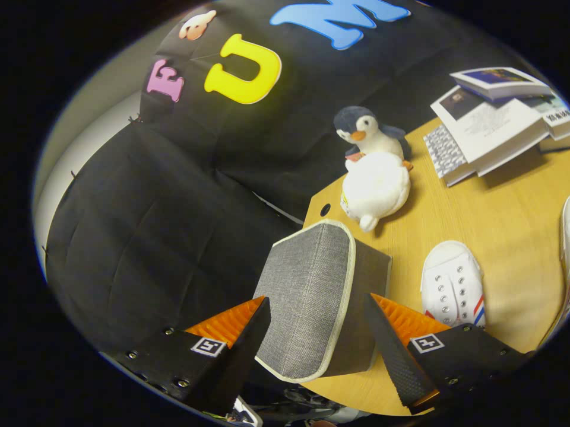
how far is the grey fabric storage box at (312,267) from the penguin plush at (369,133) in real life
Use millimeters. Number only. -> 347
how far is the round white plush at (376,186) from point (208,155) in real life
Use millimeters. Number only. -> 998
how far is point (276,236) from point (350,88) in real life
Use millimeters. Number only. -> 930
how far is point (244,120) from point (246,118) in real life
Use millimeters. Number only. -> 12
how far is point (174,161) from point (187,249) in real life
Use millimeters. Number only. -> 631
